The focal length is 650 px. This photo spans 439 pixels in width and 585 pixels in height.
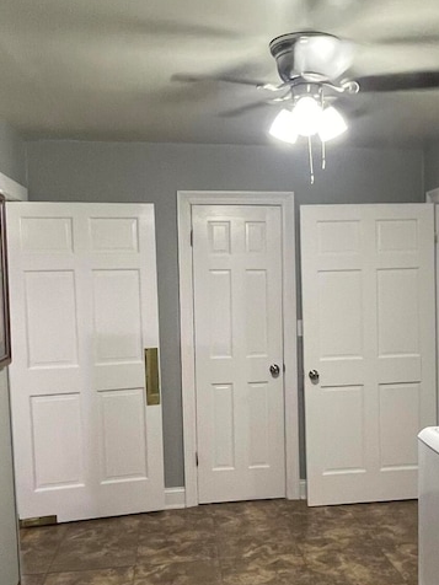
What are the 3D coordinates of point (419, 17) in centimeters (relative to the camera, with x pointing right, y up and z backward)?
(68, 93, -221)

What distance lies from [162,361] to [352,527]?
1579 millimetres

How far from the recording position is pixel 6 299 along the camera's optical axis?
305cm

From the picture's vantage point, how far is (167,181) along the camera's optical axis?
4262mm

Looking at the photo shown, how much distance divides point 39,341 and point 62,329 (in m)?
0.14

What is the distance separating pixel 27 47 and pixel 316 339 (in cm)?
241

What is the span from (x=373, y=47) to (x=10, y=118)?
6.75ft

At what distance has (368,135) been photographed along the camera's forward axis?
3996mm

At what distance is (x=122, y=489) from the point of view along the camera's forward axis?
413cm

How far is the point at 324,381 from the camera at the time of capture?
414 cm

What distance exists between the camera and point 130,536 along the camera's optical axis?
12.6 ft

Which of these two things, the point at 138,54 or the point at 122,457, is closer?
the point at 138,54

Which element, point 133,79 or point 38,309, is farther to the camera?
point 38,309

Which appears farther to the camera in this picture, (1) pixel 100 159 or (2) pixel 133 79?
(1) pixel 100 159

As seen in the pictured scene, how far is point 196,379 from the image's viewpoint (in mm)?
4272

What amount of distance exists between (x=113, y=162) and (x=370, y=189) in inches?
67.4

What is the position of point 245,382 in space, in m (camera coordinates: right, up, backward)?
(0.18, -0.60, -4.31)

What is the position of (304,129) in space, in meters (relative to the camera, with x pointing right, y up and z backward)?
(0.33, 0.62, -2.52)

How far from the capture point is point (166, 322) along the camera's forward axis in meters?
4.27

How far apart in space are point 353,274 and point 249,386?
3.32ft

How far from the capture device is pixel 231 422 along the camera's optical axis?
4304mm
